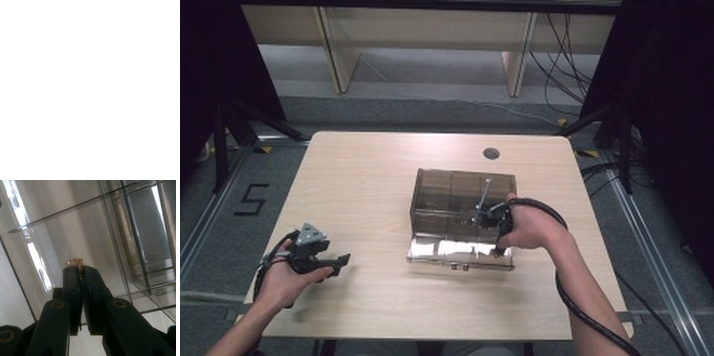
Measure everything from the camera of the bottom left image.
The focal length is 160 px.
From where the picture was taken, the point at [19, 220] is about 14.2 centimetres away.
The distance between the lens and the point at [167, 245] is 16.0 centimetres.
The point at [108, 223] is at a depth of 15.0 centimetres.
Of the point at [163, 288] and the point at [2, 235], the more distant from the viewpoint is the point at [163, 288].
